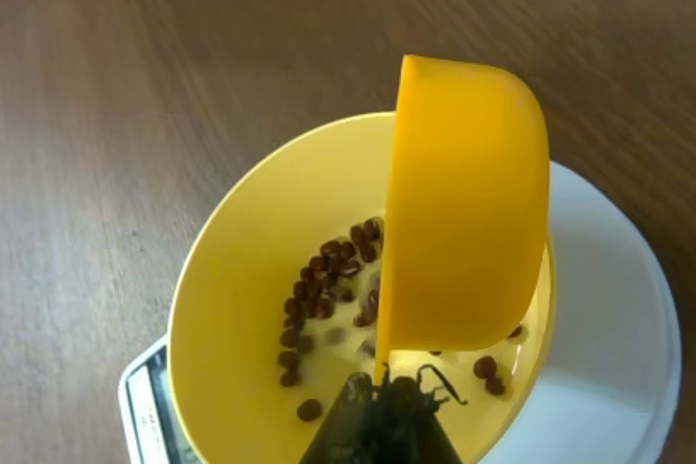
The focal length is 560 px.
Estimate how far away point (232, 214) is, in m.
0.19
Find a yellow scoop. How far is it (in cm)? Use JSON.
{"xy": [466, 207], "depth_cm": 9.5}
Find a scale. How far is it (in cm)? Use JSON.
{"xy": [587, 430], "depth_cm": 16.1}
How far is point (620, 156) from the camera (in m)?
0.24
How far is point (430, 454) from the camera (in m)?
0.07
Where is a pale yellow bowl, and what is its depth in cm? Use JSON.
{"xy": [311, 191], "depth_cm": 20.3}
